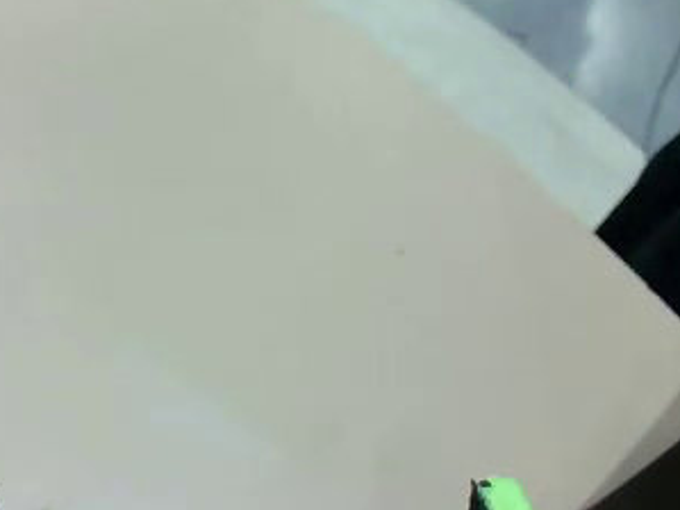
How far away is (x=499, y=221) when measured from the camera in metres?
0.434

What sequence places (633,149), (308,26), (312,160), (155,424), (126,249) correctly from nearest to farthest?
(155,424), (126,249), (312,160), (308,26), (633,149)

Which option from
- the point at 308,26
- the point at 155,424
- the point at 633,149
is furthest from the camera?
the point at 633,149

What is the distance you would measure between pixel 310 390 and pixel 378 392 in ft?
0.101

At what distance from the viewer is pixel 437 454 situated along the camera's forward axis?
35.7cm

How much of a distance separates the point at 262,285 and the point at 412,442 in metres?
0.101

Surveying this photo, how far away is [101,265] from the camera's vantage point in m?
0.381

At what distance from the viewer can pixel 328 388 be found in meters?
0.366

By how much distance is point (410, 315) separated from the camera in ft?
1.290

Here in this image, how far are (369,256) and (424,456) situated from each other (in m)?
0.104

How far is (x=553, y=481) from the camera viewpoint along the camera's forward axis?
1.179ft

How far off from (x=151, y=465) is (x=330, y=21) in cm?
29.6

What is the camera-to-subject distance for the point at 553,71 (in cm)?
188.6

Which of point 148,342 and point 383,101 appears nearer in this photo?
point 148,342

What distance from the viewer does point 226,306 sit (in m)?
0.380

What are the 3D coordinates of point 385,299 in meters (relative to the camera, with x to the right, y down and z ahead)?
(0.022, 0.021, 0.396)

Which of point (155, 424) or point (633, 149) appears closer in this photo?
point (155, 424)

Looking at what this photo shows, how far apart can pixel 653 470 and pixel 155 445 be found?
0.661 ft

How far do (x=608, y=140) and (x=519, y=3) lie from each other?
46.2cm

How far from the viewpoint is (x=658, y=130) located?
1.835 meters

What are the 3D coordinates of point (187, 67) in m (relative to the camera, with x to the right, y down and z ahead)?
(-0.085, -0.108, 0.461)

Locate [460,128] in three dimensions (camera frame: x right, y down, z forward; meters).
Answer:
(0.069, -0.071, 0.466)

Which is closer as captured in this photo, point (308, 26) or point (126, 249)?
point (126, 249)
